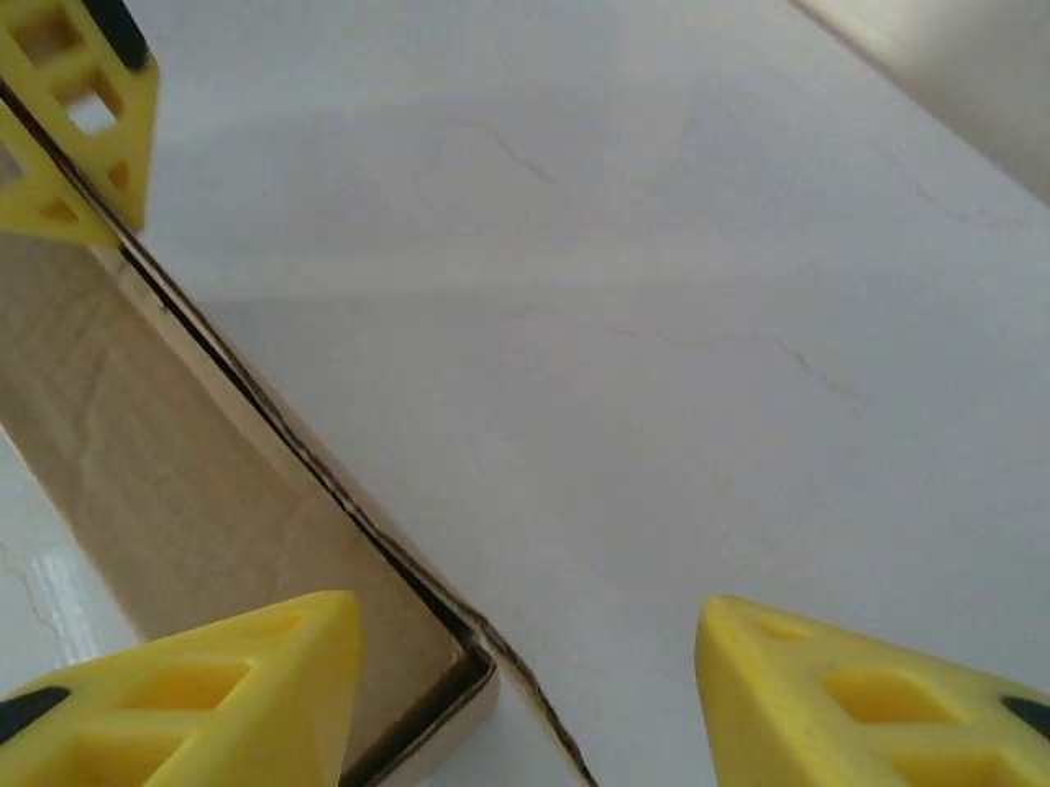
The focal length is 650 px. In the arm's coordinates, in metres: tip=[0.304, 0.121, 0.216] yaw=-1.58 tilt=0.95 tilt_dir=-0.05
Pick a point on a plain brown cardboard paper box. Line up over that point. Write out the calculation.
Plain brown cardboard paper box: at (209, 517)
Where the gripper would land: (498, 695)
Gap right in the picture ≈ -0.071 m
Gap up in the picture ≈ 0.028 m
Picture right, in the arm's axes = (cos(yaw), sin(yaw)) = (cos(-1.58), sin(-1.58)) = (-0.009, -1.000)
Picture up, in the arm's axes = (-sin(yaw), cos(yaw)) = (1.000, -0.009)
Move = gap right × picture right + gap up × picture up = -0.071 × (-0.009, -1.000) + 0.028 × (1.000, -0.009) = (0.029, 0.071) m
Target = tip + move = (0.304, 0.121) + (0.029, 0.071) = (0.333, 0.192) m
Distance to move = √(0.029² + 0.071²) = 0.077 m
Lined up before moving (within 0.02 m)? 0.077 ≥ 0.02, so no
